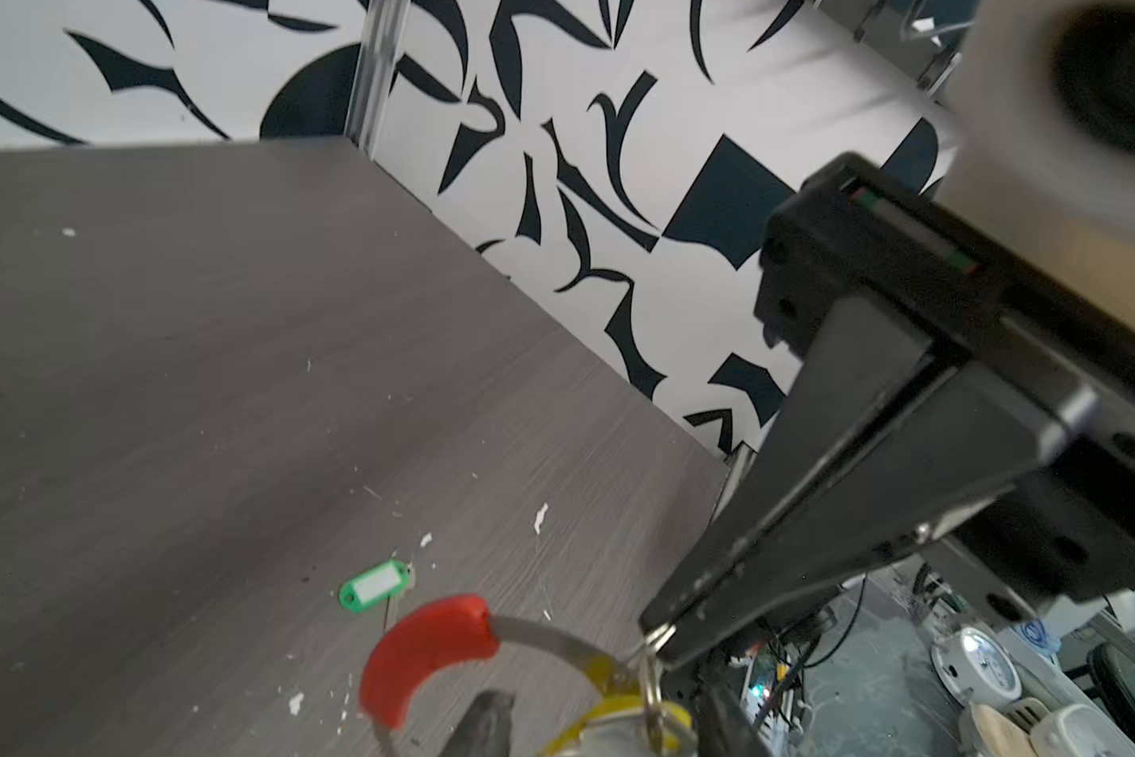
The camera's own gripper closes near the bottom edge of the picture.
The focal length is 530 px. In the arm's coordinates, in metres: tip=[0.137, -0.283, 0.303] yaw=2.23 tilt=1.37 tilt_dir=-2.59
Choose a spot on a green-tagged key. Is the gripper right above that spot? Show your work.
Green-tagged key: pixel (375, 583)
Spot straight below the gripper: below the picture
Gap right in the picture ≈ -0.029 m
Gap up in the picture ≈ 0.186 m
Picture right, in the arm's axes = (cos(yaw), sin(yaw)) = (cos(2.23), sin(2.23)) = (-0.612, 0.790)
Picture up, in the arm's axes = (-sin(yaw), cos(yaw)) = (-0.790, -0.612)
Move = gap right × picture right + gap up × picture up = -0.029 × (-0.612, 0.790) + 0.186 × (-0.790, -0.612) = (-0.129, -0.137) m
Target = tip + move = (0.137, -0.283) + (-0.129, -0.137) = (0.008, -0.420) m
Distance to move = √((-0.129)² + (-0.137)²) = 0.188 m
Lined up (within 0.02 m)? 0.188 ≥ 0.02, so no
